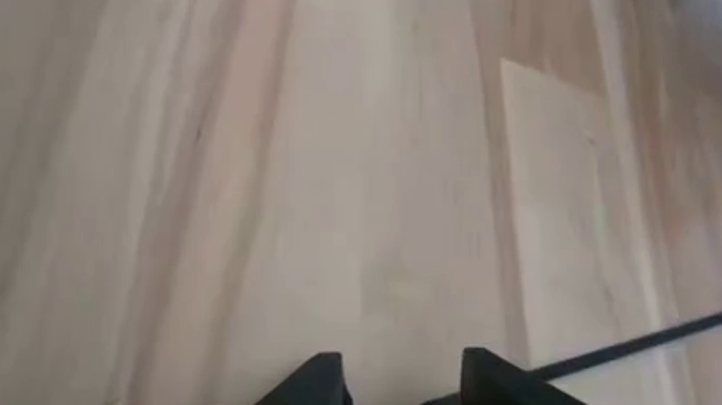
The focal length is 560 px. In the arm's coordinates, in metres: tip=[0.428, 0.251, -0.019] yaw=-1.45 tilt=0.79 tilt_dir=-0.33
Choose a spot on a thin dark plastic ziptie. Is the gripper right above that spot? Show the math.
Thin dark plastic ziptie: at (560, 369)
Going straight down, the gripper lands at: (395, 368)
Error right in the image ≈ 0.042 m
Error up in the image ≈ 0.003 m
Image right, in the arm's axes = (cos(yaw), sin(yaw)) = (cos(-1.45), sin(-1.45)) = (0.121, -0.993)
Image up, in the arm's axes = (-sin(yaw), cos(yaw)) = (0.993, 0.121)
Move = error right * image right + error up * image up = 0.042 * (0.121, -0.993) + 0.003 * (0.993, 0.121) = (0.008, -0.041) m
Goal = tip + move = (0.428, 0.251) + (0.008, -0.041) = (0.436, 0.210) m
Length of the move = sqrt(0.008^2 + (-0.041)^2) = 0.042 m
Lined up (within 0.02 m)? 0.042 >= 0.02, so no
